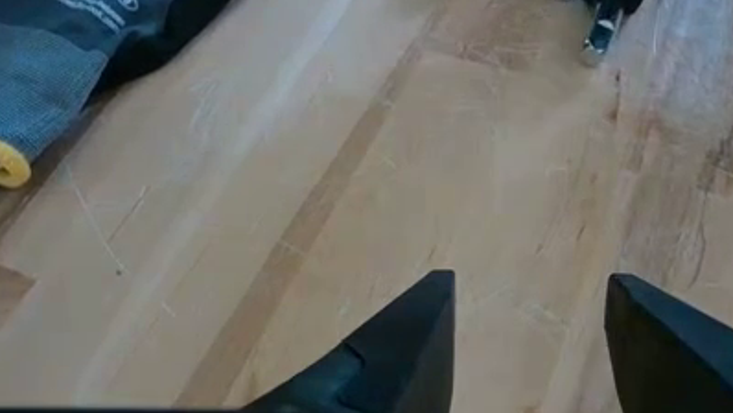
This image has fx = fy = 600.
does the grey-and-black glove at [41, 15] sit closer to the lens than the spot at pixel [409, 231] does no
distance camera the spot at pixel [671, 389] 72 millimetres
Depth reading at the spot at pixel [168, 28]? 269 millimetres
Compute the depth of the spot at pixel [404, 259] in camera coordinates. 197 millimetres
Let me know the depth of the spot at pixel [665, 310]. 81 millimetres
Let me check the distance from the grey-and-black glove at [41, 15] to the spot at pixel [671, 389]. 283 millimetres
